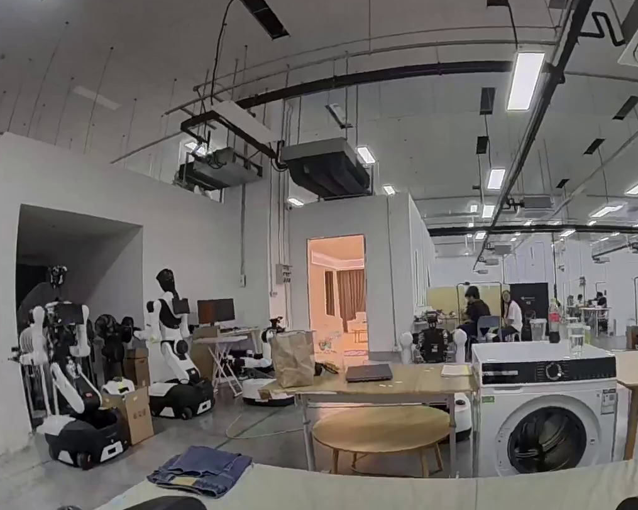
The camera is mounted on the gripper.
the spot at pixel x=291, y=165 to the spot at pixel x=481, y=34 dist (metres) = 3.3
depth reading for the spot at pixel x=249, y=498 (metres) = 0.8
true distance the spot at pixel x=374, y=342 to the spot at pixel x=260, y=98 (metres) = 4.4
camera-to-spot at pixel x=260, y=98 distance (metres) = 4.3
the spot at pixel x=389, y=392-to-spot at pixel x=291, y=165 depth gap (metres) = 4.3
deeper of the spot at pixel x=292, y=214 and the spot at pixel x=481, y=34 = spot at pixel x=292, y=214
